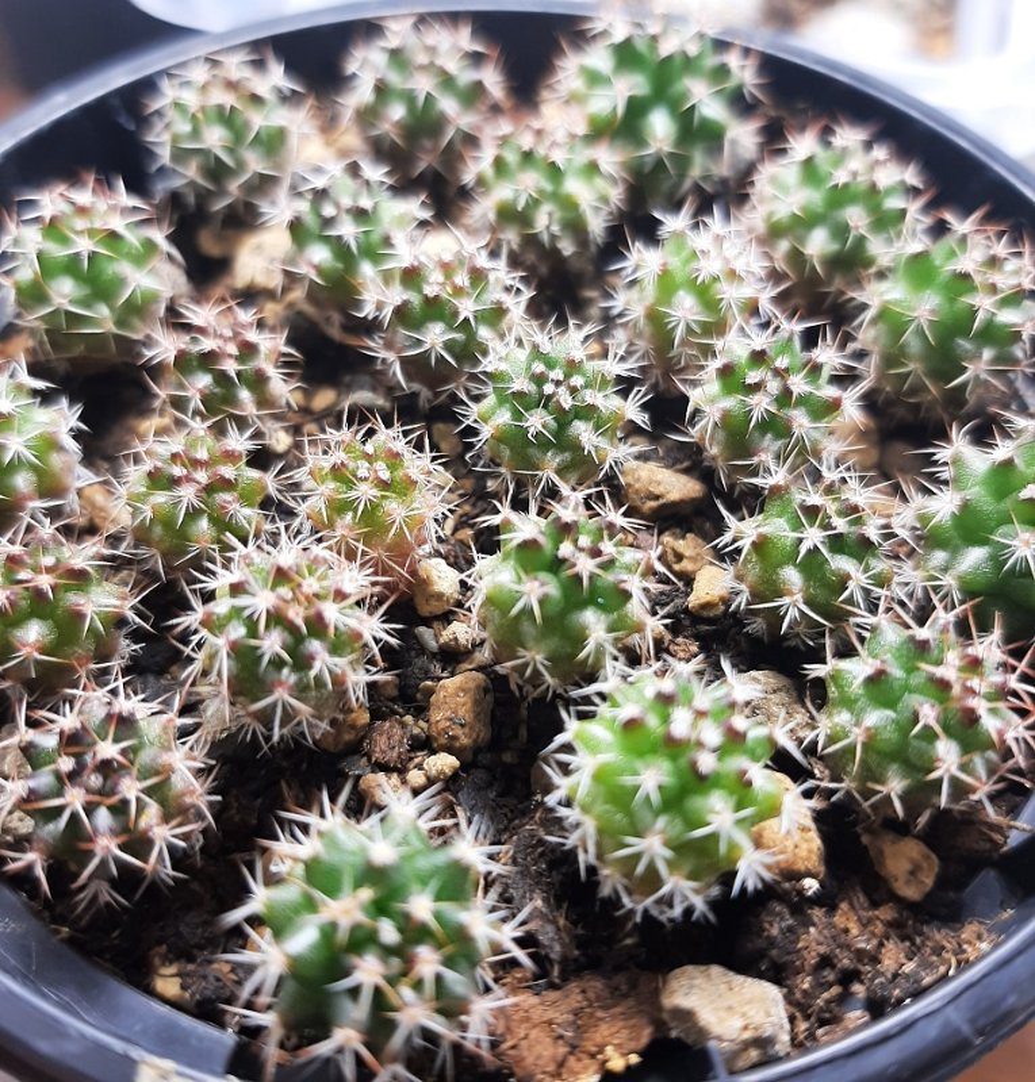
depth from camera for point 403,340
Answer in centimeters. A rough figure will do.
Close to 10 centimeters.
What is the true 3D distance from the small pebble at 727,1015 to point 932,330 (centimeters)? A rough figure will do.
Somewhere around 5 centimeters.
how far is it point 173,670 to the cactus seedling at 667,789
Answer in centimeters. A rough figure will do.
Close to 4 centimeters.
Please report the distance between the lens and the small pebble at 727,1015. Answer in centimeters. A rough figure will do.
Around 8 centimeters.
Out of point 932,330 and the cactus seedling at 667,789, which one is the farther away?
Point 932,330, it's more distant.
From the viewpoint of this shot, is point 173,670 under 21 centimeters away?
Yes
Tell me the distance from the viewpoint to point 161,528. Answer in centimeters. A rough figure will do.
The depth is 9 centimeters.
